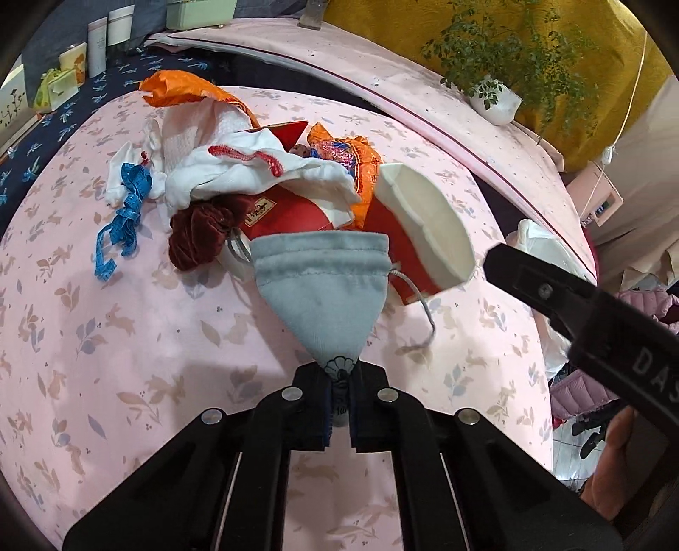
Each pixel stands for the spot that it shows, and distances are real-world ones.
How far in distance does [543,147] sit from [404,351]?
43.51 inches

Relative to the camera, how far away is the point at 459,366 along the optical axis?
199 mm

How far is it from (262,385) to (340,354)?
7.7 centimetres

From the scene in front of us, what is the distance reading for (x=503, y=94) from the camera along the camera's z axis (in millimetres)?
509

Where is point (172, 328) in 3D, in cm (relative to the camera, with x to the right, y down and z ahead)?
(-11.2, 3.6, 14.5)

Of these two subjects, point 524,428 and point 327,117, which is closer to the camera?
point 524,428

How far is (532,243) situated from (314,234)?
464 millimetres

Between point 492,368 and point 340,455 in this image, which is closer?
point 340,455

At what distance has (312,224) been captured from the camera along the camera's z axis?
16.8cm

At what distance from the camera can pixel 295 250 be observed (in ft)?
0.39

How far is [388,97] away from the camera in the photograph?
0.38m

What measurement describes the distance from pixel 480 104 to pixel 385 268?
2.593 ft

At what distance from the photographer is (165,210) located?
0.591 feet

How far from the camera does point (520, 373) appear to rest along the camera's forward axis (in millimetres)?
215

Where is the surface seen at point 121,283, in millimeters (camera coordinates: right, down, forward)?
(-162, 6, 143)

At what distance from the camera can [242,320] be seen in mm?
165

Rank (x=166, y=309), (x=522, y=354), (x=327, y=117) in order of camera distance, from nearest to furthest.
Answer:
(x=166, y=309) < (x=522, y=354) < (x=327, y=117)

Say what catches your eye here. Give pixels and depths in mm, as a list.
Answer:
- red box [292,211]: 167 mm
- grey drawstring pouch [322,291]: 117 mm
